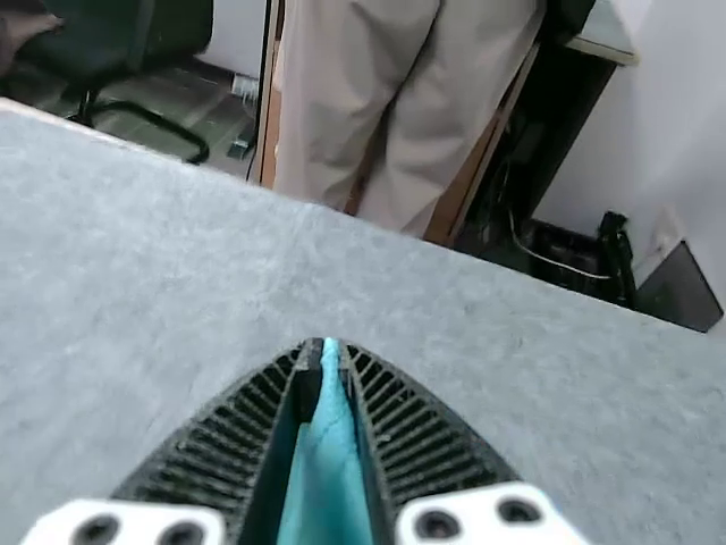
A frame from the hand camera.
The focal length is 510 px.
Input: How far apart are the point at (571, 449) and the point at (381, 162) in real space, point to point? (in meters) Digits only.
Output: 0.640
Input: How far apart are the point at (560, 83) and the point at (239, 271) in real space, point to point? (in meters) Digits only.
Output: 1.266
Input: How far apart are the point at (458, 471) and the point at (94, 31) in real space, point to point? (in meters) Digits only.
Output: 1.790
